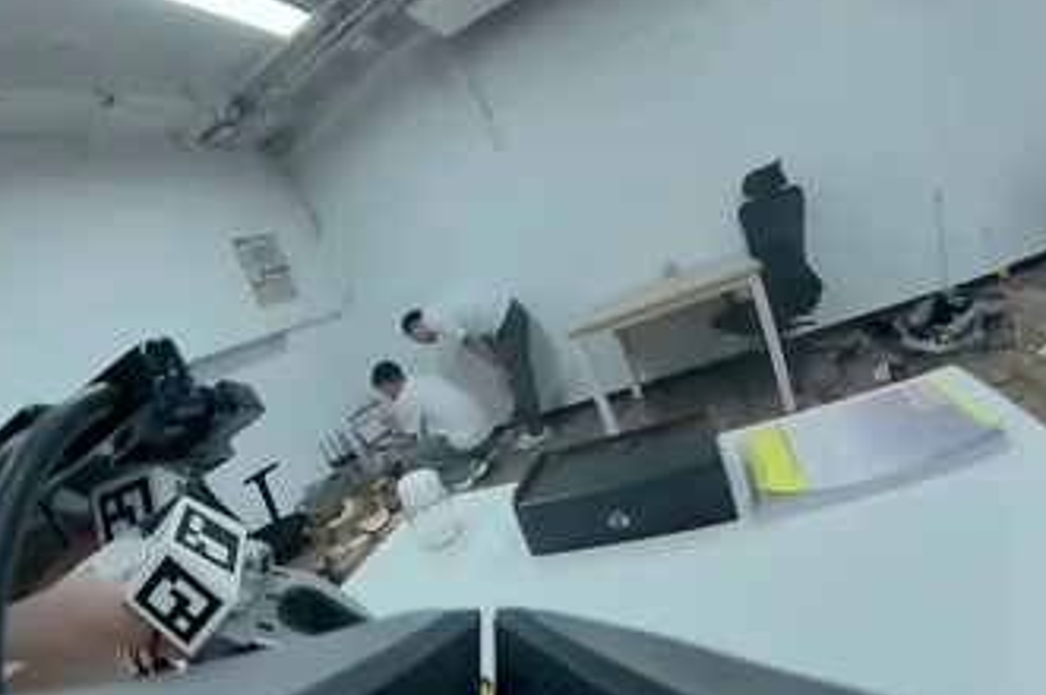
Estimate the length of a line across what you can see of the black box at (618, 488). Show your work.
Physical size ≈ 23.2 cm
Edge pixels: (517, 510), (721, 466)
Size in the image = √((721 − 517)² + (510 − 466)²) = 209 px
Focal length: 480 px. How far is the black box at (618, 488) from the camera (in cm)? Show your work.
Distance = focal length × physical size ÷ size in the image = 480 × 23.2 ÷ 209 = 53.3 cm
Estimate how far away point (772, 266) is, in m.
2.439
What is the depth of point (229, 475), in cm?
267.9
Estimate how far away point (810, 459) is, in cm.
47.6
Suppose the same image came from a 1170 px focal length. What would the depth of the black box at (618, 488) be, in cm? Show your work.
Distance = focal length × physical size ÷ size in the image = 1170 × 23.2 ÷ 209 = 129.9 cm
